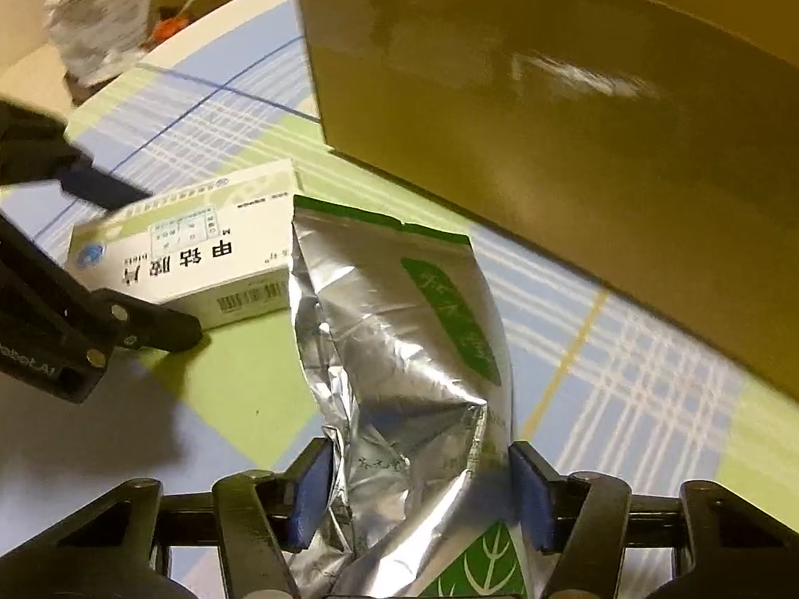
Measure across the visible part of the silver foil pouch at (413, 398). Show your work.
Actual size ~ 4.9 cm
Opposite edges: (316, 398), (511, 398)
Apparent size = 511 - 316 = 195 px
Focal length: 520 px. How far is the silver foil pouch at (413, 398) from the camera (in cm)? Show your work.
Distance from the camera = focal length * actual size / apparent size = 520 * 4.9 / 195 = 13.1 cm
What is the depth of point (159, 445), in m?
0.18
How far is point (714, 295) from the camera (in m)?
0.18
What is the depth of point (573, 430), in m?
0.18
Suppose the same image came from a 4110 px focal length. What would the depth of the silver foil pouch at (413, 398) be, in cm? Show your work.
Distance from the camera = focal length * actual size / apparent size = 4110 * 4.9 / 195 = 103.3 cm
